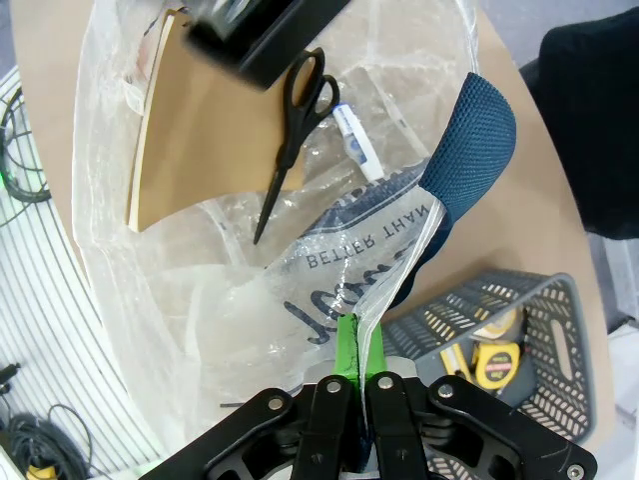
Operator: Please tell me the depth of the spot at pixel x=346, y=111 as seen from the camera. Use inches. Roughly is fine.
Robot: About 14 in
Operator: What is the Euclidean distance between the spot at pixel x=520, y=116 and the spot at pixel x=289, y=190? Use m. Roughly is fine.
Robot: About 0.30 m
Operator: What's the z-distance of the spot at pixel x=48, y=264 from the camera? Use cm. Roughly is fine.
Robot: About 51 cm
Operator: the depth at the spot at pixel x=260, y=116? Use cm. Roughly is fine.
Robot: About 30 cm
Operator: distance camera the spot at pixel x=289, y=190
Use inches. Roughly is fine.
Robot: About 15 in
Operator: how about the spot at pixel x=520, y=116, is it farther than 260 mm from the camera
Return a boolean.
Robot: True
